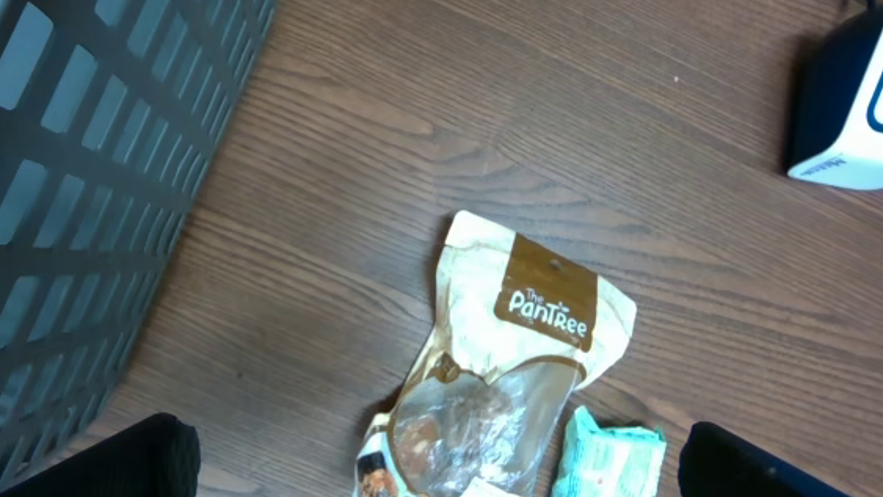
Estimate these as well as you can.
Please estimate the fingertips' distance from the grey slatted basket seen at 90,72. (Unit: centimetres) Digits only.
16.2

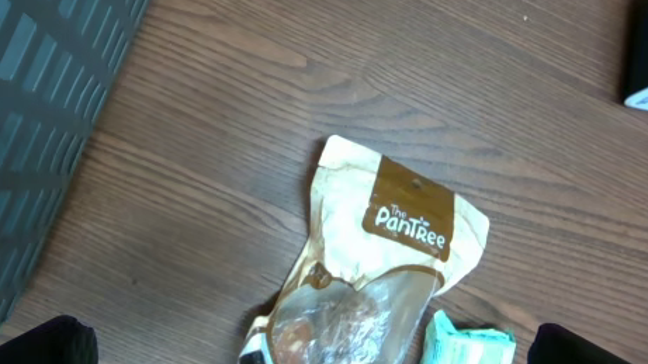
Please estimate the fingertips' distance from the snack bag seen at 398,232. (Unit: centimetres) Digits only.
24.5

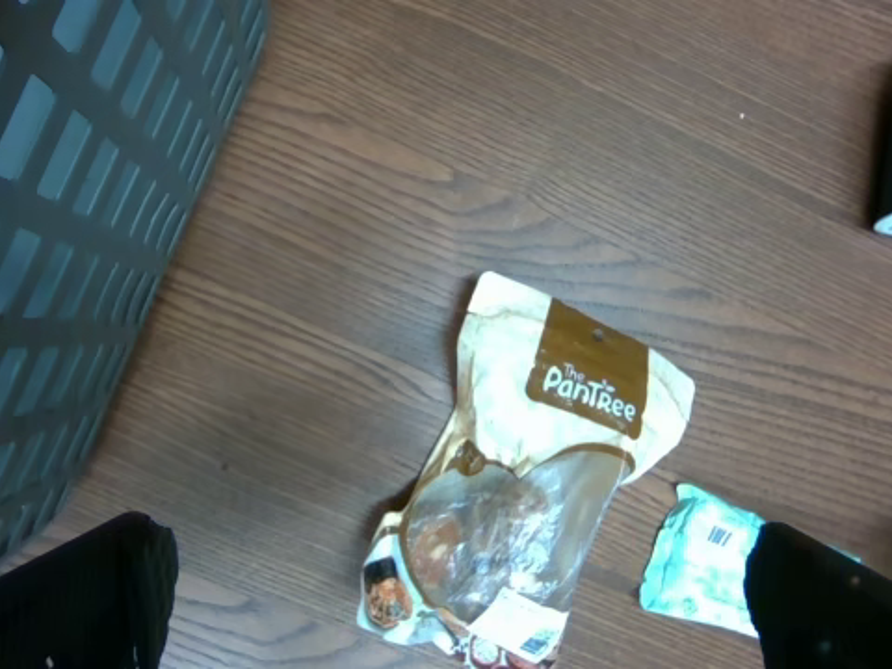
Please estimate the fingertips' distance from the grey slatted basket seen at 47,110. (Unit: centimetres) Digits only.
16.0

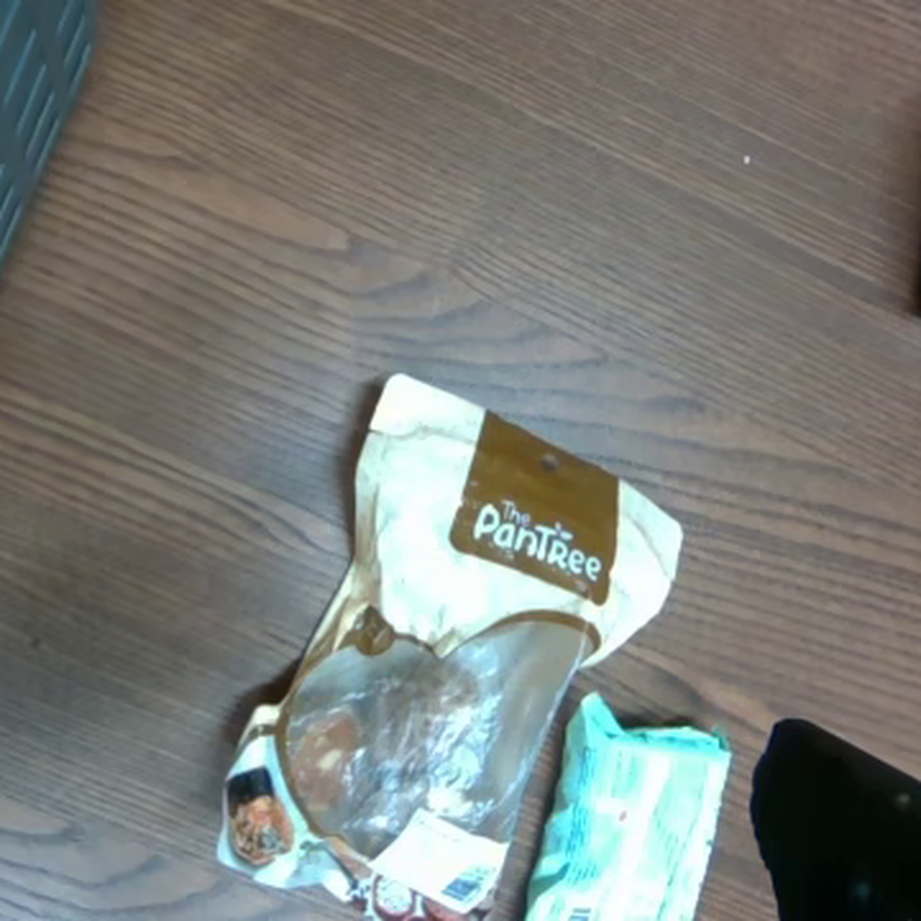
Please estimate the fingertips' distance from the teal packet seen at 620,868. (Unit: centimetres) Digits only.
32.1

